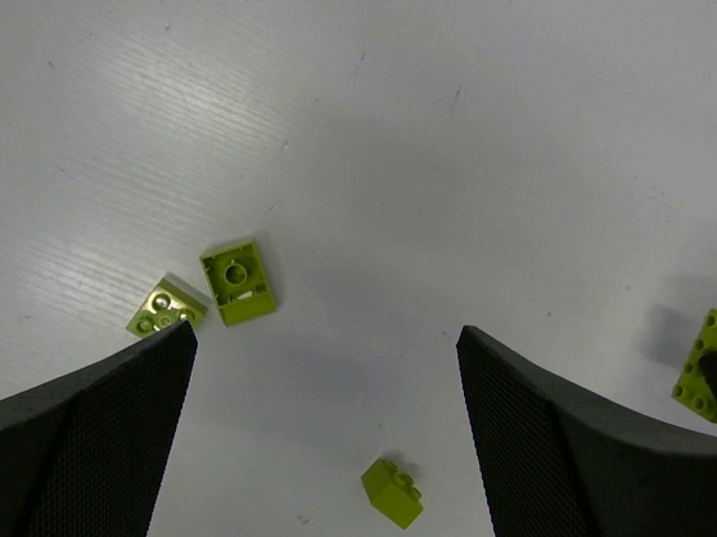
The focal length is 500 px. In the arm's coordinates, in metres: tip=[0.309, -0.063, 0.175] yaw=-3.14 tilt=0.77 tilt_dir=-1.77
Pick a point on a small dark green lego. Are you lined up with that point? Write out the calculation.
Small dark green lego: at (235, 275)
Spot straight below the gripper: (283, 266)
Offset right in the picture ~ -0.029 m
Offset up in the picture ~ -0.004 m
Picture right, in the arm's axes = (cos(yaw), sin(yaw)) = (cos(-3.14), sin(-3.14)) = (-1.000, -0.002)
Picture up, in the arm's axes = (-sin(yaw), cos(yaw)) = (0.002, -1.000)
Move = offset right * picture right + offset up * picture up = -0.029 * (-1.000, -0.002) + (-0.004) * (0.002, -1.000) = (0.029, 0.004) m
New position = tip + move = (0.309, -0.063) + (0.029, 0.004) = (0.338, -0.059) m
Length of the move = sqrt(0.029**2 + 0.004**2) = 0.029 m
Lined up (within 0.02 m)? 0.029 >= 0.02, so no
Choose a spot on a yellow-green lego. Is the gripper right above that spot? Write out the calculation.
Yellow-green lego: at (392, 493)
Spot straight below the gripper: (283, 266)
Offset right in the picture ~ 0.067 m
Offset up in the picture ~ -0.143 m
Picture right, in the arm's axes = (cos(yaw), sin(yaw)) = (cos(-3.14), sin(-3.14)) = (-1.000, -0.002)
Picture up, in the arm's axes = (-sin(yaw), cos(yaw)) = (0.002, -1.000)
Move = offset right * picture right + offset up * picture up = 0.067 * (-1.000, -0.002) + (-0.143) * (0.002, -1.000) = (-0.067, 0.143) m
New position = tip + move = (0.309, -0.063) + (-0.067, 0.143) = (0.242, 0.080) m
Length of the move = sqrt((-0.067)**2 + 0.143**2) = 0.158 m
Lined up (within 0.02 m)? 0.158 >= 0.02, so no
